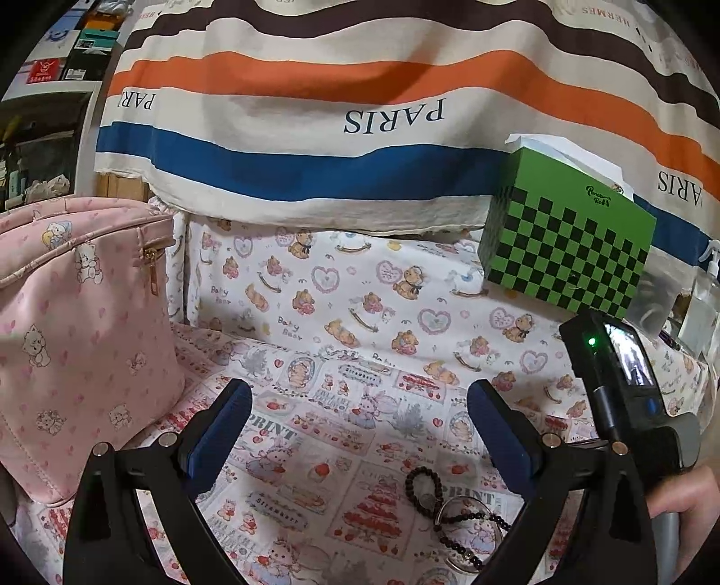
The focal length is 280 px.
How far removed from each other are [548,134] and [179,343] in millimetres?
566

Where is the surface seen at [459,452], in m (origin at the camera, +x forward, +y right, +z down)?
(0.213, 0.090, 0.135)

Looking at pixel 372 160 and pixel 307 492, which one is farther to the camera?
pixel 372 160

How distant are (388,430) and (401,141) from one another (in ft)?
0.951

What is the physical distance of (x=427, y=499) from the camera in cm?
16.4

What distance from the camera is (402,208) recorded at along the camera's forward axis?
0.284 m

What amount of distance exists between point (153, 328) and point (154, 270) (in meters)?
0.045

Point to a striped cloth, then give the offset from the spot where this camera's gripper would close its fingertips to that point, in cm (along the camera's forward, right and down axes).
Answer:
[315, 113], offset (13.7, -5.2, -26.0)

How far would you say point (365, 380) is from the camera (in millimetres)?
271

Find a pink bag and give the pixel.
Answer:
(77, 329)

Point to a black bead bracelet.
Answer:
(423, 484)

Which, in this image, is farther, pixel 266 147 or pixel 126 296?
pixel 266 147

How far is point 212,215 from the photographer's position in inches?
12.66

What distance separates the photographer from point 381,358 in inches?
13.24

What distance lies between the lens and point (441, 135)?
235 millimetres

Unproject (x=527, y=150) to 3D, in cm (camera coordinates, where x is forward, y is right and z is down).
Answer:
(18.2, 14.7, -13.5)

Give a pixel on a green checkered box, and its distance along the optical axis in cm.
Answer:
(572, 252), 19.9 cm

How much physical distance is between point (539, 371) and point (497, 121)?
0.976 ft

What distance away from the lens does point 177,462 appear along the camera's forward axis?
0.189 feet

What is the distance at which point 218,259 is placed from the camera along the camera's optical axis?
0.357 metres

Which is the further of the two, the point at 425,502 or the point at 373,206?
the point at 373,206
